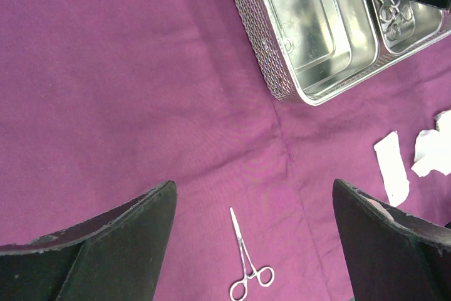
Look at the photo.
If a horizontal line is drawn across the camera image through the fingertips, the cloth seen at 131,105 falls above it.
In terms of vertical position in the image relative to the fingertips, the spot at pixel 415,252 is further down.
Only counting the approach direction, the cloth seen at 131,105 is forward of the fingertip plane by 5 inches.
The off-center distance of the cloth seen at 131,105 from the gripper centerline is 5 inches to the left.
